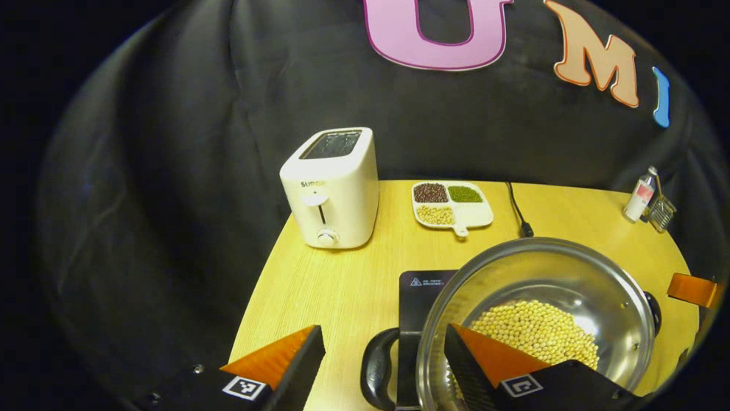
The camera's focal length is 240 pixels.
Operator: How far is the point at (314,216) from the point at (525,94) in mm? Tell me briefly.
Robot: The straight-line distance between the point at (314,216) and the point at (525,94) is 502mm.
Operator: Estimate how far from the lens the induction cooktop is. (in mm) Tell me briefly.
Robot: The distance from the camera to the induction cooktop is 255mm.
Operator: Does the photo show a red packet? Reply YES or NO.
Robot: NO
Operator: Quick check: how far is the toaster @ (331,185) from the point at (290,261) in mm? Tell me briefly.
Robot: Straight-line distance, the toaster @ (331,185) to the point at (290,261): 172mm.
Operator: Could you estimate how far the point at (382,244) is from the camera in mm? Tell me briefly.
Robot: The estimated depth of the point at (382,244) from the camera is 395mm.
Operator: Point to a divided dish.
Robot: (451,205)
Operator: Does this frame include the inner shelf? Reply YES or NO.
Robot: NO
